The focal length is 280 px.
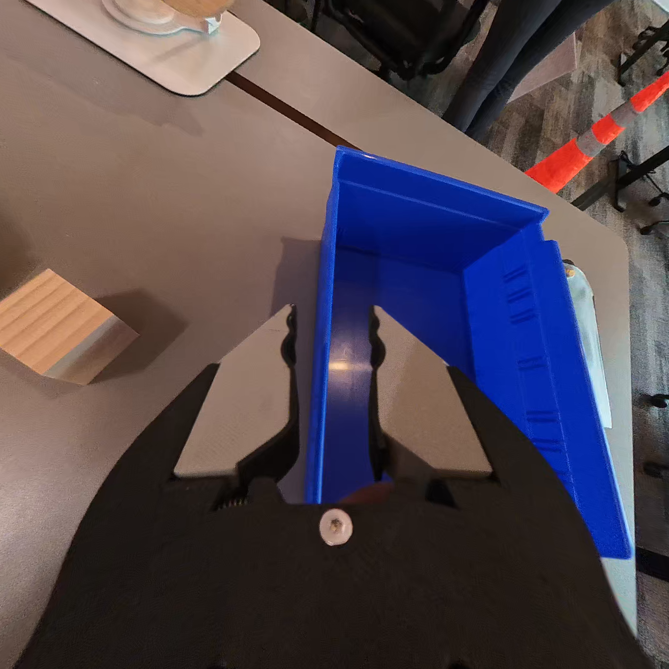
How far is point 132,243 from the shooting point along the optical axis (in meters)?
0.25

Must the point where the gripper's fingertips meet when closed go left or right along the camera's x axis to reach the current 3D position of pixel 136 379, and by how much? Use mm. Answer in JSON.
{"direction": "left", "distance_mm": 157}

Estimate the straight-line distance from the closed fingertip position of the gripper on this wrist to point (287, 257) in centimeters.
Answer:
16.1

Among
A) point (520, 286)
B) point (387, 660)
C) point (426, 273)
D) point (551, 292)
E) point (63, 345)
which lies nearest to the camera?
point (387, 660)

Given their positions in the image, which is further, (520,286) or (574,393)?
(520,286)

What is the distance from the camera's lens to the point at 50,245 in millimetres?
234

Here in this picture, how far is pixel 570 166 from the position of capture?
4.266ft

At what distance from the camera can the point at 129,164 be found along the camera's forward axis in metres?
0.27

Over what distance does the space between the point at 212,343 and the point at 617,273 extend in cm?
60.2

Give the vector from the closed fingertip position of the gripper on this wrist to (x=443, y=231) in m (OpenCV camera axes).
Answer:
(0.113, -0.092, 0.138)

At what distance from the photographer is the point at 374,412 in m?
0.08

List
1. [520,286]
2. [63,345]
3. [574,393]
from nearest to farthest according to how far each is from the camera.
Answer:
1. [63,345]
2. [574,393]
3. [520,286]

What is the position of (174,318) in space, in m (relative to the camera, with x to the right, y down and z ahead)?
(-0.139, -0.014, 0.244)

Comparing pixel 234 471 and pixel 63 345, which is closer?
pixel 234 471

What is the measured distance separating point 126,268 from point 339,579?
288 millimetres

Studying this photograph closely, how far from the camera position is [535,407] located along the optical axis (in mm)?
245

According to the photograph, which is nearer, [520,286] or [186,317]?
[186,317]

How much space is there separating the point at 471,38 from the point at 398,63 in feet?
1.43

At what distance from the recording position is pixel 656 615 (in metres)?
1.12

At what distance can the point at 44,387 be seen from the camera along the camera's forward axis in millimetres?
205

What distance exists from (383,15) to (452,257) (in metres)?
1.34

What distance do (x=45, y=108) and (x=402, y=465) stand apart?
1.412 ft

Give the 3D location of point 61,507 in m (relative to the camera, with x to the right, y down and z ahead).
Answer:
(-0.184, 0.116, 0.189)

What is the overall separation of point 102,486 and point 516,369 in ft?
0.99

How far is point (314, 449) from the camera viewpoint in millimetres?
170

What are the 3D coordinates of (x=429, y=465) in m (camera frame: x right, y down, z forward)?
(0.022, 0.030, 0.064)

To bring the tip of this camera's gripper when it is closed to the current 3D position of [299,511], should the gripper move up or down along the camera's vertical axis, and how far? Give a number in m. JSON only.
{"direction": "down", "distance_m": 0.047}
